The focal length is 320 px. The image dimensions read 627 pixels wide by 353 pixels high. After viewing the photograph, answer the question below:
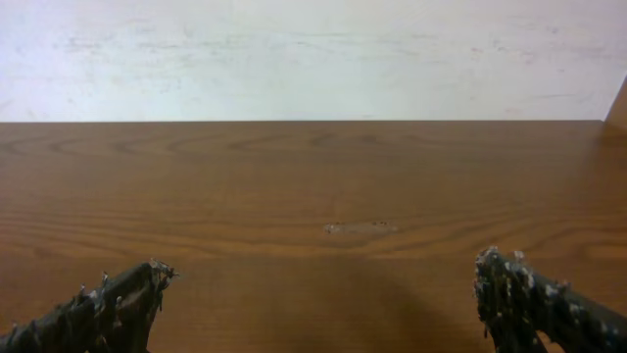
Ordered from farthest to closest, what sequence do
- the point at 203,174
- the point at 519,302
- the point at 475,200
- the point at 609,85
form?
the point at 609,85 > the point at 203,174 > the point at 475,200 > the point at 519,302

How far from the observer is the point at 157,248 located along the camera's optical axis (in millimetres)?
334

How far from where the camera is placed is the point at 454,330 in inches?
10.02

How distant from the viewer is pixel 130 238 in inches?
13.60

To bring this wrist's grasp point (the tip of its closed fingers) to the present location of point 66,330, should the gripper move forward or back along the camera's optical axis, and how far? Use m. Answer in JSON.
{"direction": "back", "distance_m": 0.034}

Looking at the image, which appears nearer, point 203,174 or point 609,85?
point 203,174

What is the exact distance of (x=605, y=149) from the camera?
1.675 ft

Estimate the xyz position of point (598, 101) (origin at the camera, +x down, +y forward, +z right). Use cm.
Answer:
(-13.7, 58.7, 53.6)

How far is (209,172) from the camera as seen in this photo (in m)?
0.461

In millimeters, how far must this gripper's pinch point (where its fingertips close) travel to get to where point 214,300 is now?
218

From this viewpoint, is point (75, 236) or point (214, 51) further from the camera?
point (214, 51)

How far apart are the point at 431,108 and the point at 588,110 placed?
29.7cm

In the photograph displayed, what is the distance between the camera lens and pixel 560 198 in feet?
1.323

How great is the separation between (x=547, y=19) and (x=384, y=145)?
340 mm

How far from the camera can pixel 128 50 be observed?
553 millimetres

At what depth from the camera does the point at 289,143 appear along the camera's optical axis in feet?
1.758

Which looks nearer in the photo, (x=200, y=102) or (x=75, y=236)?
(x=75, y=236)

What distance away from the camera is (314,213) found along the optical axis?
0.382 m

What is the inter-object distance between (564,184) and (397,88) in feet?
0.973

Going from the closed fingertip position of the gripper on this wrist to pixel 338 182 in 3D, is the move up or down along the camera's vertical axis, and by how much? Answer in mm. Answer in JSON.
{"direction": "up", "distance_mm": 24}

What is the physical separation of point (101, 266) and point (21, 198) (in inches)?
7.94

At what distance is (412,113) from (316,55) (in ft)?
0.693

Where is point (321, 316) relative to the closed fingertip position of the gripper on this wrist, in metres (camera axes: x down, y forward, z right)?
(0.084, 0.172, 0.010)

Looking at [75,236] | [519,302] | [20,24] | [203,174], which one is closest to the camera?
[519,302]

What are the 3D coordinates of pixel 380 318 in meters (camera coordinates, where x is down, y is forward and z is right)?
(0.120, 0.265, 0.059)

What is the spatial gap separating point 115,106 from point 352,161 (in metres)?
0.468

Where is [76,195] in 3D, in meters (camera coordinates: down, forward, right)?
(0.027, 0.413, -0.306)
